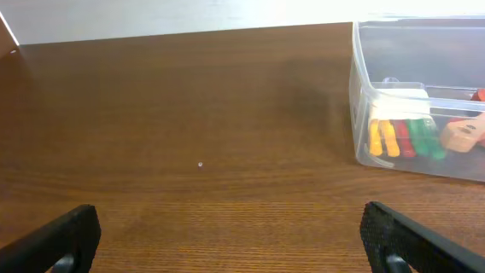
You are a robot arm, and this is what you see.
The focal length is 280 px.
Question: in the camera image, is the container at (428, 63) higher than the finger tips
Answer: Yes.

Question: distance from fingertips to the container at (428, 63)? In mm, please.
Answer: 388 mm.

